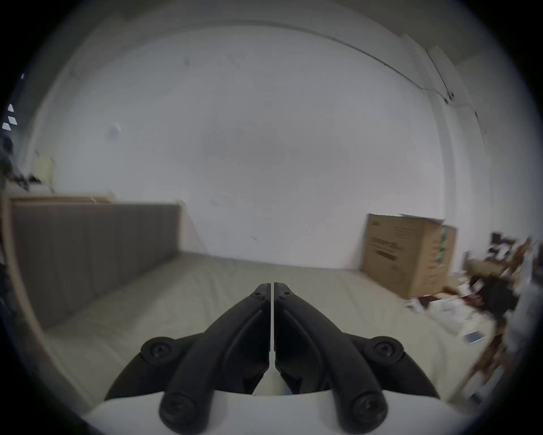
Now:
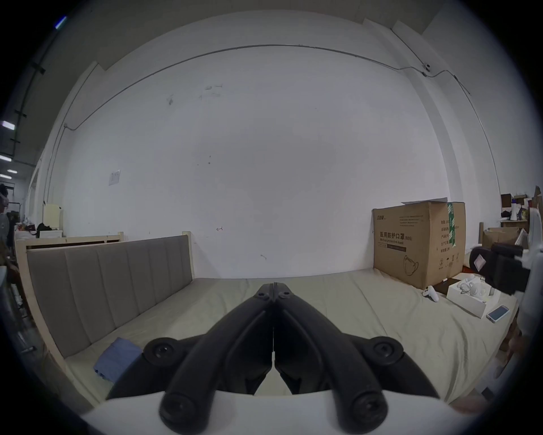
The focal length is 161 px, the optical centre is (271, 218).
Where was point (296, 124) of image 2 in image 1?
[313, 114]
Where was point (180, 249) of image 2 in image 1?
[171, 218]
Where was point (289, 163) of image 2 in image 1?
[298, 151]
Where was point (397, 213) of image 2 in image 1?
[393, 223]
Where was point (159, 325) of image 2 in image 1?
[143, 299]
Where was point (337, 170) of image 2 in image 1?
[343, 168]
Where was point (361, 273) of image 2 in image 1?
[348, 273]
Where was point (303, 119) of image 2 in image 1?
[320, 111]
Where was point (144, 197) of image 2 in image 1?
[141, 159]
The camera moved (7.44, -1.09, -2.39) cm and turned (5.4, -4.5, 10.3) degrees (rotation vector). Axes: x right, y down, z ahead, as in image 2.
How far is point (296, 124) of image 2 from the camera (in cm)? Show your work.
In image 1: (313, 114)
Lens distortion: too large to triangulate
Depth: about 123.6 cm
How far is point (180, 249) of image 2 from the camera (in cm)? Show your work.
In image 1: (171, 218)
Lens distortion: too large to triangulate
Depth: about 100.1 cm
